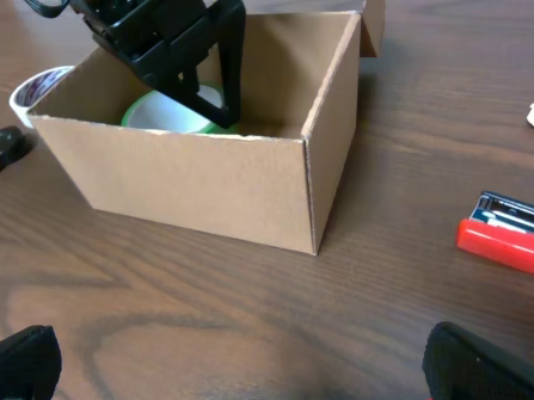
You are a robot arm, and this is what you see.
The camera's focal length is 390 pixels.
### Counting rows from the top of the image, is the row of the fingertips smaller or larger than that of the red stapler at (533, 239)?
Larger

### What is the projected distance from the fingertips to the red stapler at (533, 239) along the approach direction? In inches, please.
Around 4.6 in

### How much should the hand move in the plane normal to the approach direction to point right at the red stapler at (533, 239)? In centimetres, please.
16.3 cm to the right and 3.1 cm down

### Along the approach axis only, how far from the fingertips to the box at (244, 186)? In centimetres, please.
Around 13.6 cm

